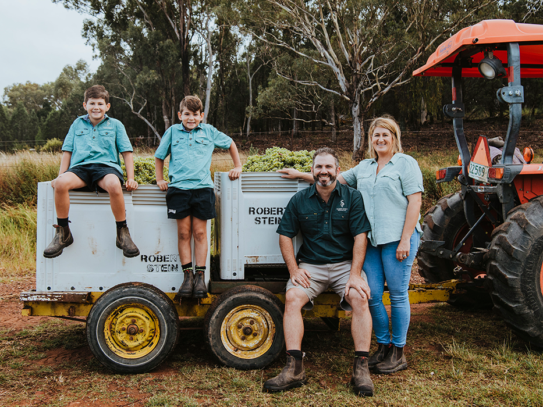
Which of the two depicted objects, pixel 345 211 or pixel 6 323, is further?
pixel 6 323

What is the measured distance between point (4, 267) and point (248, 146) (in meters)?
16.7

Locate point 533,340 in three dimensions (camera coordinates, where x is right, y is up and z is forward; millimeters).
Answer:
(2140, -1121, 3925)

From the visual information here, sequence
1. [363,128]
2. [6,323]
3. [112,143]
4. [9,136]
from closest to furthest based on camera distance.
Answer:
1. [112,143]
2. [6,323]
3. [363,128]
4. [9,136]

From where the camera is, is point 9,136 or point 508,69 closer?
point 508,69

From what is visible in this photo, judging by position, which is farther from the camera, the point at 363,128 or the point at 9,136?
the point at 9,136

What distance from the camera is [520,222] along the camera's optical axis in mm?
3917

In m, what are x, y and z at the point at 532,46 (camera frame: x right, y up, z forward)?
(2.33, 1.40, 4.27)

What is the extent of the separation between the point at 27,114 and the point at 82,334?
4459 cm

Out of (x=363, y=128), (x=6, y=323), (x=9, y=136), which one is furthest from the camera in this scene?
(x=9, y=136)

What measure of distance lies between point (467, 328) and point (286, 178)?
248 cm

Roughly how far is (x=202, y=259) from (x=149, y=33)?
27.8 m

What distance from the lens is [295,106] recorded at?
88.4 ft

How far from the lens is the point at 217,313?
373 cm

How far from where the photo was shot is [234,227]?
402 cm

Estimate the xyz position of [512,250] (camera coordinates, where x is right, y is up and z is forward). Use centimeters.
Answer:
(193, -38, 384)

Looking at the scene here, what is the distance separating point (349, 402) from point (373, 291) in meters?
0.91

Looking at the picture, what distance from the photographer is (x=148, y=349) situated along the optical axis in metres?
3.74

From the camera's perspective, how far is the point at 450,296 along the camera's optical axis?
174 inches

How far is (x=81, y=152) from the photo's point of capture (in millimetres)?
3910

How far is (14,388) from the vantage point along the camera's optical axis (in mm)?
3421

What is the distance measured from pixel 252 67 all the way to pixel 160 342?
1310 inches

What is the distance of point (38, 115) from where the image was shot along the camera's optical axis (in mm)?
50711
